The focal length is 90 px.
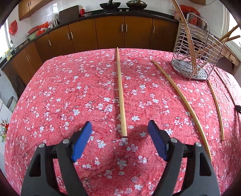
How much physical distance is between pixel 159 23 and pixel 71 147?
1.382m

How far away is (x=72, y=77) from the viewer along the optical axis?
0.181 meters

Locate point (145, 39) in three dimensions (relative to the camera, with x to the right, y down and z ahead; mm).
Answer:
(344, -787, 1054)

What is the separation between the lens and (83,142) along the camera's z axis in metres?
0.080

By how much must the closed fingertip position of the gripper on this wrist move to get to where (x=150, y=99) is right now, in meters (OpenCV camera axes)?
(0.049, -0.032, 0.012)

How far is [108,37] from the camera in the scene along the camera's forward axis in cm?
102.0

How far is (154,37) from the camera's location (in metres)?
1.010

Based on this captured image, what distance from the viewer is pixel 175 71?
19.3 centimetres

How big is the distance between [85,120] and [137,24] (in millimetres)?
1239

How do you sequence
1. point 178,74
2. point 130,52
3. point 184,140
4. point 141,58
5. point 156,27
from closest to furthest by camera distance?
point 184,140
point 178,74
point 141,58
point 130,52
point 156,27

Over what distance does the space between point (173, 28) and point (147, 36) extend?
0.420m

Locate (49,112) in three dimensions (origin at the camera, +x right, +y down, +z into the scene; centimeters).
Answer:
(-12.4, 2.6, 12.7)

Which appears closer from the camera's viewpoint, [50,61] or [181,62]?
[181,62]

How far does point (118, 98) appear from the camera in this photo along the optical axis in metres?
0.145

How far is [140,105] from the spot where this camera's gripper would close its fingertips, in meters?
0.038

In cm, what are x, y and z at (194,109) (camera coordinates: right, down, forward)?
(13.4, 2.1, 12.6)

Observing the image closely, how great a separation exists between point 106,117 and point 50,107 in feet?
0.350

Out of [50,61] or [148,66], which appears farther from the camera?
[50,61]

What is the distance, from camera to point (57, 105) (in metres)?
0.136

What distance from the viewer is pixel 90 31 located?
92.5 centimetres

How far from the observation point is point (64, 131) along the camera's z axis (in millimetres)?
110

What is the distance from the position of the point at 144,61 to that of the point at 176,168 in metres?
0.222

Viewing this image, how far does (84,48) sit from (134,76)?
1261 millimetres

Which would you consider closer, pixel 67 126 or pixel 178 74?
pixel 67 126

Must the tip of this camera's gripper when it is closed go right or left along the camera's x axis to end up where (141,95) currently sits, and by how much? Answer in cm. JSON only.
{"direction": "right", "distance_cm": 3.5}

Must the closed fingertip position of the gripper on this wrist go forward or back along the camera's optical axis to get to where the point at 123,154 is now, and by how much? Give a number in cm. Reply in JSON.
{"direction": "back", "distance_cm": 3.6}

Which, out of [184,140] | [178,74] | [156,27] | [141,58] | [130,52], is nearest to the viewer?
[184,140]
